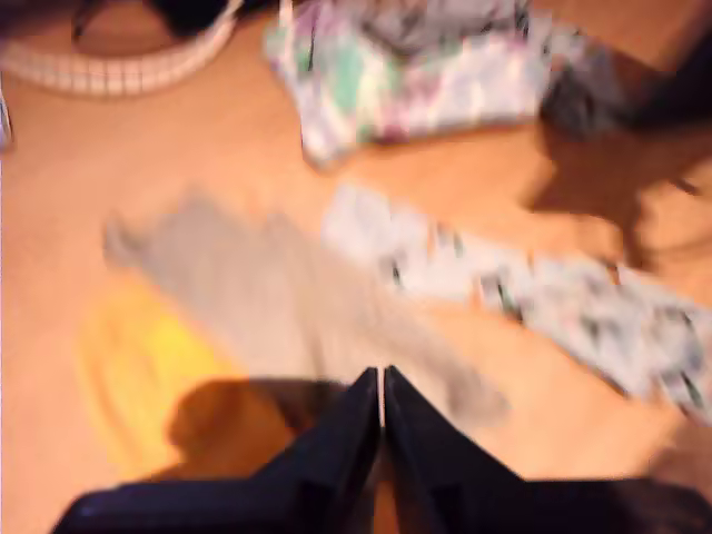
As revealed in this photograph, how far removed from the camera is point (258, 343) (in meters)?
0.26

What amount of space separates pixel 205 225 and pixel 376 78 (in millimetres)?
144

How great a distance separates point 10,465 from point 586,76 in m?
0.46

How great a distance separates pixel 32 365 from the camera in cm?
28.0

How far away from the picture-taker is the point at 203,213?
337 mm

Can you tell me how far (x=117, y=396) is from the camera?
249 millimetres

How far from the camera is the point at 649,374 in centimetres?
27.9

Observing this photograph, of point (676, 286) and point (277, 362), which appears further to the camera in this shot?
point (676, 286)

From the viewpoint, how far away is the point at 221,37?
0.41m

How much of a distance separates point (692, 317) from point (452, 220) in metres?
0.15

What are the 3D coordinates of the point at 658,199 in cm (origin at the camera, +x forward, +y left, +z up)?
(36.1, -21.0, 5.2)

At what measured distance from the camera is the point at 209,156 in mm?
362

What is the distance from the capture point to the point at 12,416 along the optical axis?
0.874 ft

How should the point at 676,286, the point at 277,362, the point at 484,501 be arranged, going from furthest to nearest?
the point at 676,286
the point at 277,362
the point at 484,501

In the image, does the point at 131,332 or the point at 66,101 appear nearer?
the point at 131,332

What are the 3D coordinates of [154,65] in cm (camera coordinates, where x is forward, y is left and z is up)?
(40.4, 16.7, 16.6)

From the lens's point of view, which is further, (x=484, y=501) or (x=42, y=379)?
(x=42, y=379)

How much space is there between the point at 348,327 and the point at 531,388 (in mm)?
110

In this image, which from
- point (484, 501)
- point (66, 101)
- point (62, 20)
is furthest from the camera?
point (62, 20)

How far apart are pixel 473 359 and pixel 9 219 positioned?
0.31 metres

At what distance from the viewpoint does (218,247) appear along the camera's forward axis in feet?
1.05

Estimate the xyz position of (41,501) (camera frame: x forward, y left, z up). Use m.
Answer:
(0.248, 0.158, -0.112)

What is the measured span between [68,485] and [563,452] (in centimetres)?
25.5
